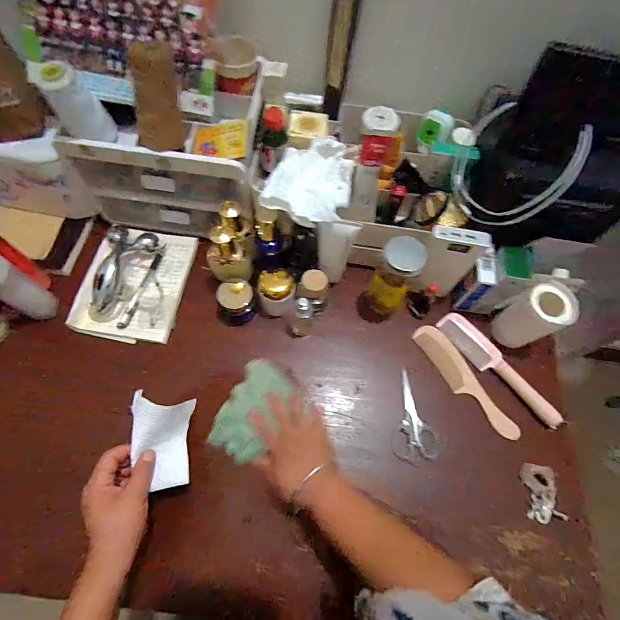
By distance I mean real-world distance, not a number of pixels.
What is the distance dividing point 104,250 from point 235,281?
23.9 centimetres

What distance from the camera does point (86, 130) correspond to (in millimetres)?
492

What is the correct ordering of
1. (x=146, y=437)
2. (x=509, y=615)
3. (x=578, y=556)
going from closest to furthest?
(x=509, y=615) → (x=146, y=437) → (x=578, y=556)

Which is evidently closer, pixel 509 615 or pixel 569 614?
pixel 509 615

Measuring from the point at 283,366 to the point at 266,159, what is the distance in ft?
1.028

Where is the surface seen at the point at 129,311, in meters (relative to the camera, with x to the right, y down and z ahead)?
(-0.288, 0.002, 0.571)

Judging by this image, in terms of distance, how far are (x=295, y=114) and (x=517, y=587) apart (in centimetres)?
73.7

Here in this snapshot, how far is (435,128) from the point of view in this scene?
1.853 ft

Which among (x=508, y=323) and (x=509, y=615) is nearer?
(x=509, y=615)

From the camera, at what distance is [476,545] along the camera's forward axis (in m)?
0.489

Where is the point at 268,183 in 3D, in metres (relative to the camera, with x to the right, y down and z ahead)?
(-0.055, -0.169, 0.480)

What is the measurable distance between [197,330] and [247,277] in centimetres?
11.8

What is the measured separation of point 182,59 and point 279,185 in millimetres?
203

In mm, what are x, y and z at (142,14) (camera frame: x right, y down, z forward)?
(-211, -374, 452)

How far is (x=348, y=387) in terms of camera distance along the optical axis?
54.7 cm

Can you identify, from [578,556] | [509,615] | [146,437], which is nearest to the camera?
[509,615]

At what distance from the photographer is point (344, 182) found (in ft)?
1.670

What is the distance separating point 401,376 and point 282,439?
8.47 inches

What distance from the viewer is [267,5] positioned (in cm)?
49.2

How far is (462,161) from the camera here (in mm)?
529

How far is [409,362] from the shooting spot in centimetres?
59.0

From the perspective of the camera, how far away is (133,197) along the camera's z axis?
0.612m
